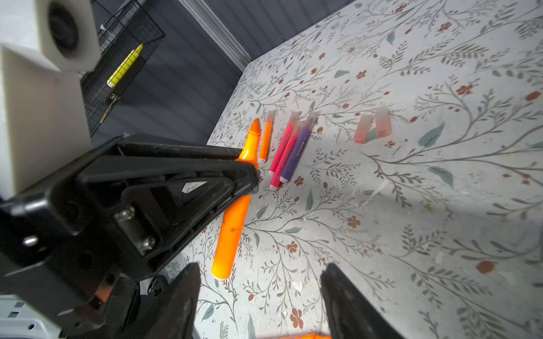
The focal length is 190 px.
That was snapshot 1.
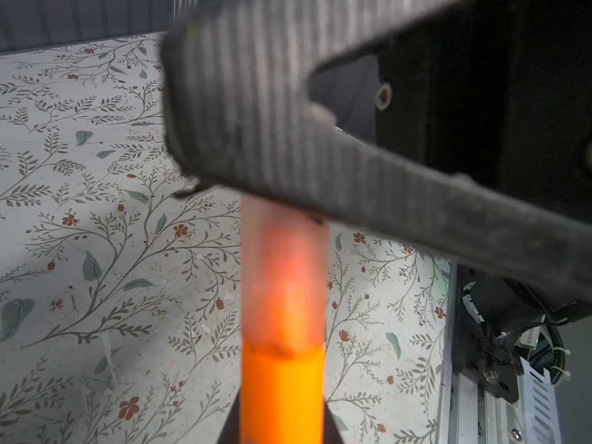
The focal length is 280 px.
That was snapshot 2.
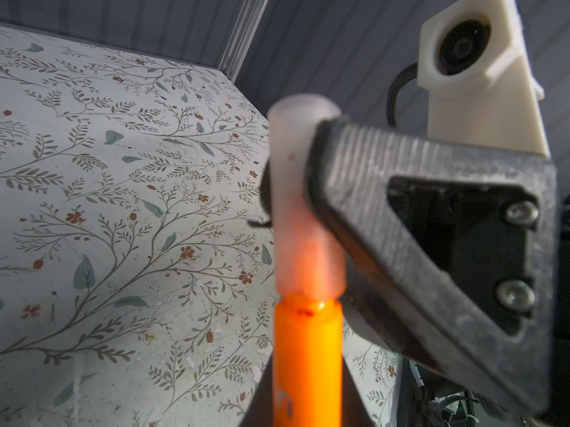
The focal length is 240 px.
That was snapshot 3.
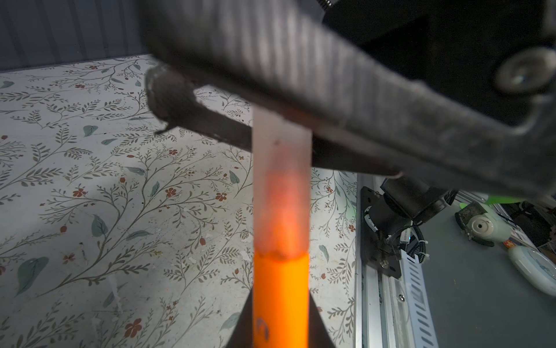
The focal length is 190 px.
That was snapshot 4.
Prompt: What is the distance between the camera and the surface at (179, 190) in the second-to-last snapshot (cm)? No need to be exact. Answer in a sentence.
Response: The distance between the lens and the surface at (179, 190) in the second-to-last snapshot is 34 cm.

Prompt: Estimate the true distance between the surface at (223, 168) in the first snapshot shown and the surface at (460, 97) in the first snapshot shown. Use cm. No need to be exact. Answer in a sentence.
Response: The direct distance between the surface at (223, 168) in the first snapshot shown and the surface at (460, 97) in the first snapshot shown works out to 27 cm.

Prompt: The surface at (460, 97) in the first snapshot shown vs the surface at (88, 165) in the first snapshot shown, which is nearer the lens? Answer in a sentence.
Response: Between the surface at (88, 165) in the first snapshot shown and the surface at (460, 97) in the first snapshot shown, the nearer to the camera turns out to be the surface at (88, 165) in the first snapshot shown.

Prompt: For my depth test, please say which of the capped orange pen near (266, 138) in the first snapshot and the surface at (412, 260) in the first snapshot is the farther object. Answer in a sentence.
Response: For the capped orange pen near (266, 138) in the first snapshot versus the surface at (412, 260) in the first snapshot, the deeper object is the capped orange pen near (266, 138) in the first snapshot.

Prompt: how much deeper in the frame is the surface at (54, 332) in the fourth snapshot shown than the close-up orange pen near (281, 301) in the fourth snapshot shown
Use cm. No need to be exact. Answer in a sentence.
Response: The depth of the surface at (54, 332) in the fourth snapshot shown minus the depth of the close-up orange pen near (281, 301) in the fourth snapshot shown comes out to 12 cm.

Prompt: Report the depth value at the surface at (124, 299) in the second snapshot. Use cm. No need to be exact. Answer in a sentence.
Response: Measured from the camera, the surface at (124, 299) in the second snapshot is 24 cm away.

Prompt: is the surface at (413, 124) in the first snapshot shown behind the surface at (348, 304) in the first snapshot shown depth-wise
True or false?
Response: true

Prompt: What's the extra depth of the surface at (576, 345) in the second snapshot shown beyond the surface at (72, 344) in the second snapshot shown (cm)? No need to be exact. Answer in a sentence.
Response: The surface at (576, 345) in the second snapshot shown sits deeper in the scene than the surface at (72, 344) in the second snapshot shown, by 21 cm.

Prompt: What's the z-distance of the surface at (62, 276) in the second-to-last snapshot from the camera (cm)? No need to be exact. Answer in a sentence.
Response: The surface at (62, 276) in the second-to-last snapshot is at a depth of 22 cm.

